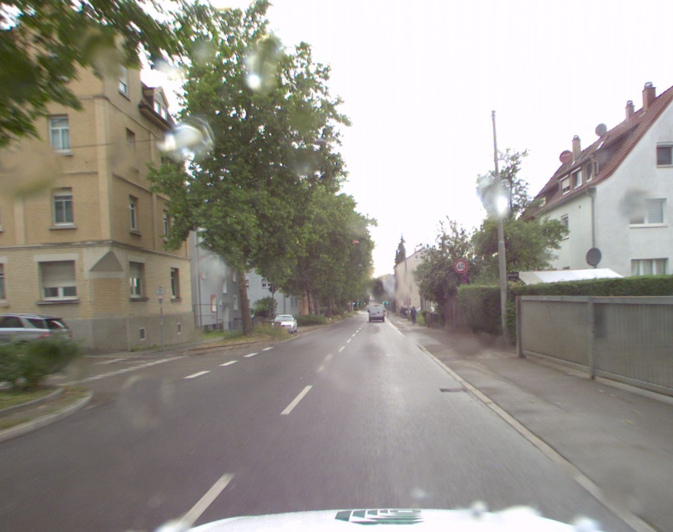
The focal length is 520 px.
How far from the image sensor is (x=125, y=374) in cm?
1562

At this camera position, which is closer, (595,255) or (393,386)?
(393,386)

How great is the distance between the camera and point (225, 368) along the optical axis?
15162 mm

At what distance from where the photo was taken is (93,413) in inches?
336

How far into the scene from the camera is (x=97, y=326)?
79.8 ft

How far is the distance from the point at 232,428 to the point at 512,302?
45.0 feet

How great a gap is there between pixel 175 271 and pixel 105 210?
8.38m

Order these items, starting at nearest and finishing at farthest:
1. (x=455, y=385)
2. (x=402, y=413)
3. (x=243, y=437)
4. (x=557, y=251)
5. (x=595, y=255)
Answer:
(x=243, y=437) < (x=402, y=413) < (x=455, y=385) < (x=595, y=255) < (x=557, y=251)

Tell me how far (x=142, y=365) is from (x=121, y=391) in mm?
7074

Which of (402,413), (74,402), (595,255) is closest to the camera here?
(402,413)

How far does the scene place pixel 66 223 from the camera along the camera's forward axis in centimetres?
2478

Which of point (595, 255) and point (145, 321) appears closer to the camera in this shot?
point (595, 255)

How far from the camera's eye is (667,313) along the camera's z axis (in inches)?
293

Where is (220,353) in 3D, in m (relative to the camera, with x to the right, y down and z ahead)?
(-4.78, 3.67, 22.18)

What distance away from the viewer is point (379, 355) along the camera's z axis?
17628mm

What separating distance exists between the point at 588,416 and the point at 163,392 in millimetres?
7906

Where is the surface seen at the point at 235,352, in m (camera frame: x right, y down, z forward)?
(-4.09, 3.57, 21.66)

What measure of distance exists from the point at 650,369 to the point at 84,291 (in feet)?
75.6

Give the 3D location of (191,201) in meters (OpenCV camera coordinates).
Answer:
(-5.82, -2.50, 22.15)

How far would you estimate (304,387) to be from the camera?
10634mm

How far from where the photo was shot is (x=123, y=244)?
83.3 feet

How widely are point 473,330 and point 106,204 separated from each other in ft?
56.0
